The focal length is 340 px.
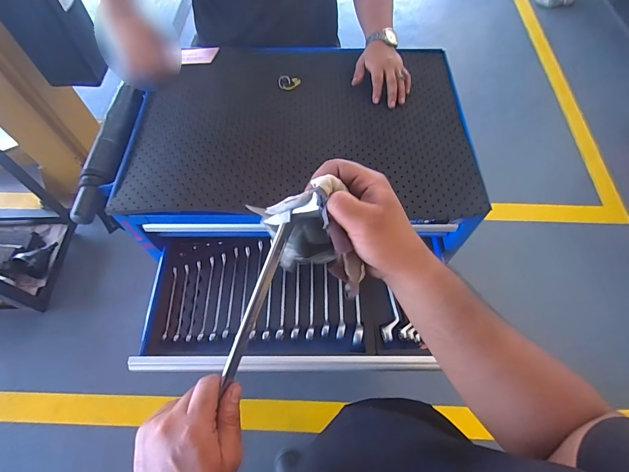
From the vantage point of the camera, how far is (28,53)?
4.014ft

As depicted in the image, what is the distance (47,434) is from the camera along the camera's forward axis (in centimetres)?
142.9

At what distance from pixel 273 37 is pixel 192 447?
877 mm

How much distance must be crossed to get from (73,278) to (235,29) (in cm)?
144.3

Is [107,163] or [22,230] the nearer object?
[107,163]

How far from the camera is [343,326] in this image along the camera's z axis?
2.172ft

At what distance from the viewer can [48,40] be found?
116.6 cm

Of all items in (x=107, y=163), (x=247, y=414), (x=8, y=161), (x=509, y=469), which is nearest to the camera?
(x=509, y=469)

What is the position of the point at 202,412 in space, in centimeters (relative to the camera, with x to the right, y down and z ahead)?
(-9.5, 15.1, 29.5)

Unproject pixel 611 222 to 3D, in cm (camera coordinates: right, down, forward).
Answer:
(167.5, -7.7, 194.4)

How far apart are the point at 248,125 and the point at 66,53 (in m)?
0.98

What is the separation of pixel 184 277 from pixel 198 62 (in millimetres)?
494

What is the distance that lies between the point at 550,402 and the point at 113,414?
156.4 cm

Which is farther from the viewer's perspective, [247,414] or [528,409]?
[247,414]

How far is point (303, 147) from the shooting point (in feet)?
2.25

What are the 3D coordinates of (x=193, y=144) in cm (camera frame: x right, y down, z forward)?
(-23.6, -17.7, 67.1)

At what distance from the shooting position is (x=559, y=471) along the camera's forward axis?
0.763 feet

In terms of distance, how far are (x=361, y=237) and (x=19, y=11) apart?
1.46m

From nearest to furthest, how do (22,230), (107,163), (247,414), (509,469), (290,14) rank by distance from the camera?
(509,469), (107,163), (290,14), (247,414), (22,230)

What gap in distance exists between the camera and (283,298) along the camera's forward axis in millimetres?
700

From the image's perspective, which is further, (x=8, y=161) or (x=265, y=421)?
(x=8, y=161)

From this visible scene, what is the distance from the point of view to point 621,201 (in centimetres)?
190.5

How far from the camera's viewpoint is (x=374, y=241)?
290 mm
